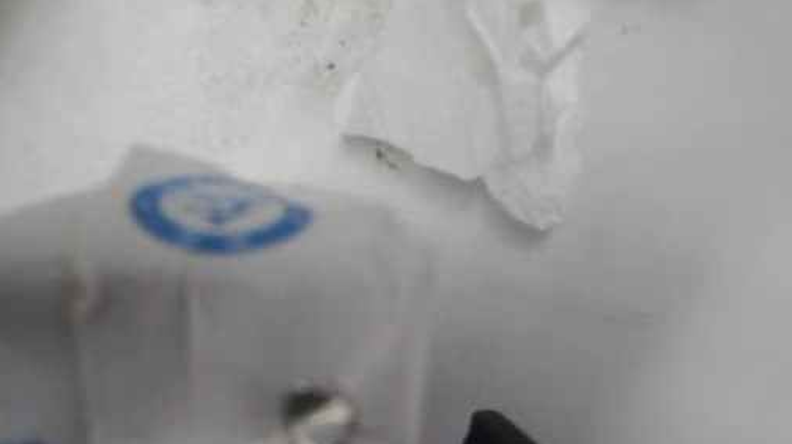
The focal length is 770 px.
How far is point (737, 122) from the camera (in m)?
0.14
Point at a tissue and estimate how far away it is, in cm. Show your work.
Pixel: (468, 85)
Edges: (391, 18), (580, 112)
Size in the image = sqrt((580 - 391)^2 + (112 - 18)^2) = 211 px
Actual size: about 3.5 cm
Depth = focal length * actual size / size in the image = 770 * 3.5 / 211 = 12.8 cm
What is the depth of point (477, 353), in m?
0.15
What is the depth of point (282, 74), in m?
0.14
